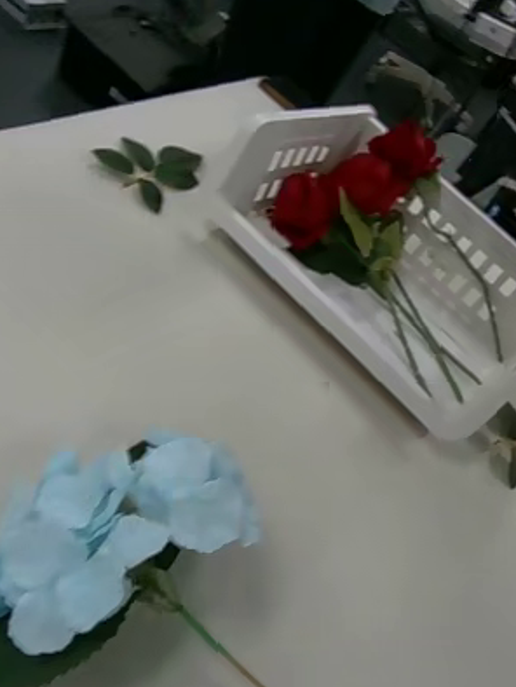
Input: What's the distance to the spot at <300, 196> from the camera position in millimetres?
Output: 731 mm
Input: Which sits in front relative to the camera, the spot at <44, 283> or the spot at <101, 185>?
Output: the spot at <44, 283>
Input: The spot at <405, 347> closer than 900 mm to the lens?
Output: yes
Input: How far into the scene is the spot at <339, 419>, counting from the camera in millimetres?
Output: 614 mm
